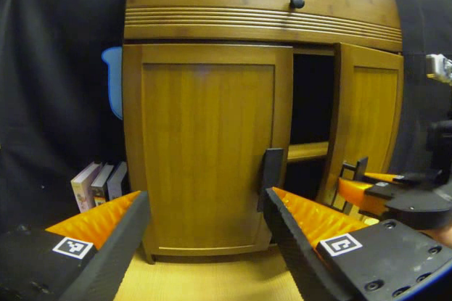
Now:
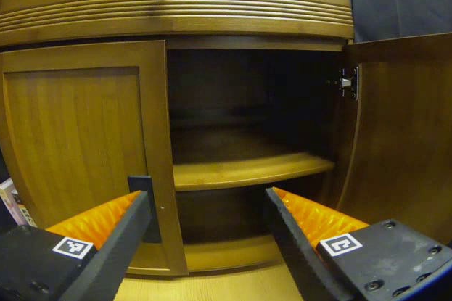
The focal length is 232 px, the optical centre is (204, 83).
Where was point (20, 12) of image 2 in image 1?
[162, 9]
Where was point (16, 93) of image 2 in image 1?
[155, 83]
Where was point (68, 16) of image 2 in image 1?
[216, 20]
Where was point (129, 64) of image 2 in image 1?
[267, 62]
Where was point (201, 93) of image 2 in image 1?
hidden
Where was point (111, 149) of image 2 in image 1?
[244, 131]
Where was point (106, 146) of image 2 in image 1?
[241, 128]
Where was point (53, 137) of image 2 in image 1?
[191, 123]
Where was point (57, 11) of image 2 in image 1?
[204, 14]
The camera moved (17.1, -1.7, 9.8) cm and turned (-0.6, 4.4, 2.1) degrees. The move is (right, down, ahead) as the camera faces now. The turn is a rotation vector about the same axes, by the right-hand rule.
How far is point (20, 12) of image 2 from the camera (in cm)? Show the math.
In image 1: (162, 9)
Lens distortion: too large to triangulate
Estimated depth ≈ 24.8 cm
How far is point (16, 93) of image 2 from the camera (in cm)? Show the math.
In image 1: (155, 83)
Lens distortion: too large to triangulate
Estimated depth ≈ 26.0 cm
